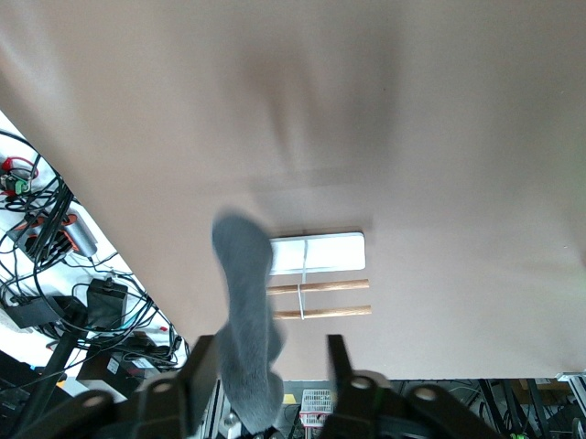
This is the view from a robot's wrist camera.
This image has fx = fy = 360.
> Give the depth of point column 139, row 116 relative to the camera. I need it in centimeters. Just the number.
48.7
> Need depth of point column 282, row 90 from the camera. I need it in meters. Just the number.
0.452
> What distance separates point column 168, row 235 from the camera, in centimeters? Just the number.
66.7
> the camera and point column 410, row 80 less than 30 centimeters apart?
no
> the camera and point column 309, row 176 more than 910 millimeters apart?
no
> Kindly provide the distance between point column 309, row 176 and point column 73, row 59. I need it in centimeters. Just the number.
34.4
